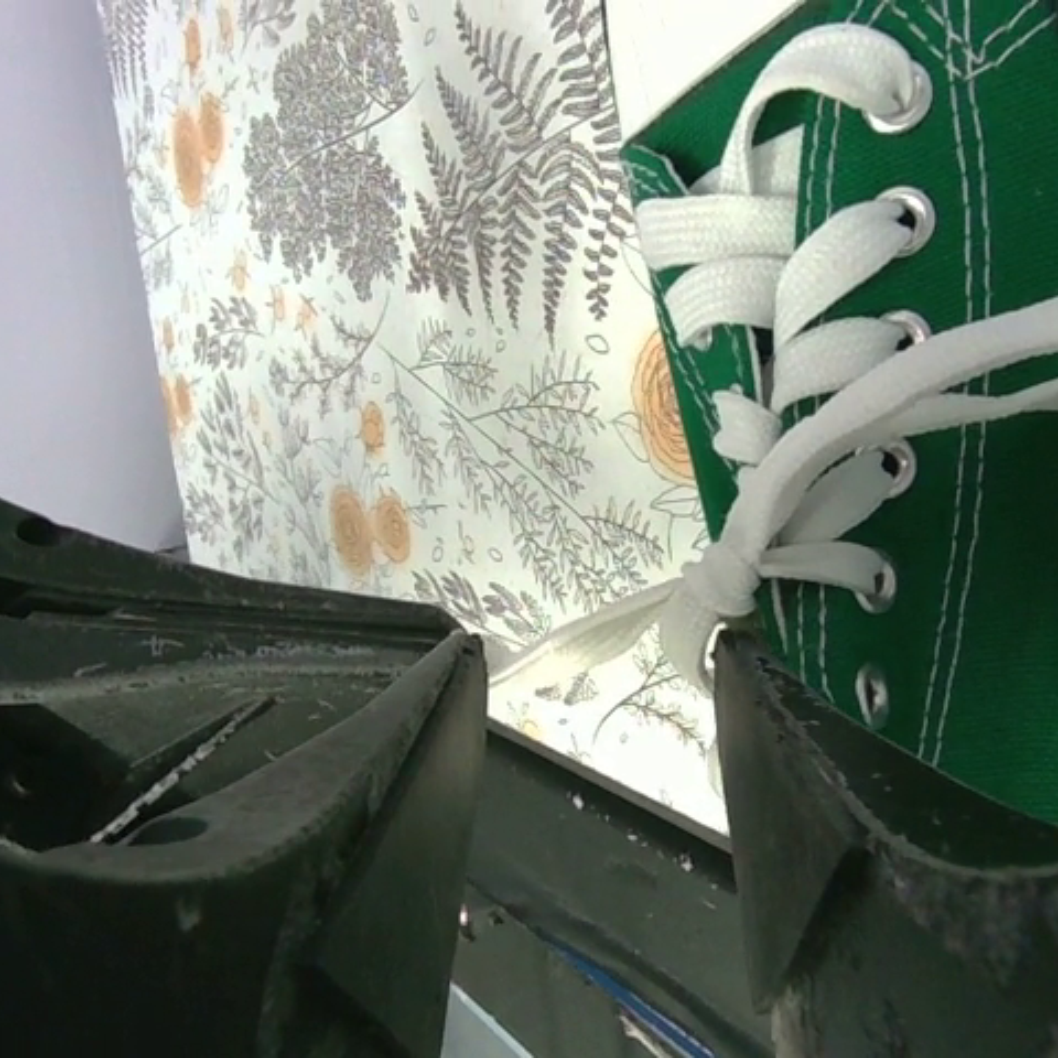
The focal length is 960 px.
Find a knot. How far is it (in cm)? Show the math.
Location: (721, 578)
Edge pixels: (697, 563), (755, 603)
Size in pixels = √((755 - 697)² + (603 - 563)²) = 70 px
Real size ≈ 1.0 cm
Depth = focal length × real size / size in pixels = 960 × 1.0 / 70 = 13.7 cm
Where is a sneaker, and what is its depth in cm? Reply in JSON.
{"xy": [942, 225], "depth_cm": 13.3}
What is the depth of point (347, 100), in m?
0.332
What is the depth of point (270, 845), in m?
0.068
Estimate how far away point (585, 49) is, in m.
0.234
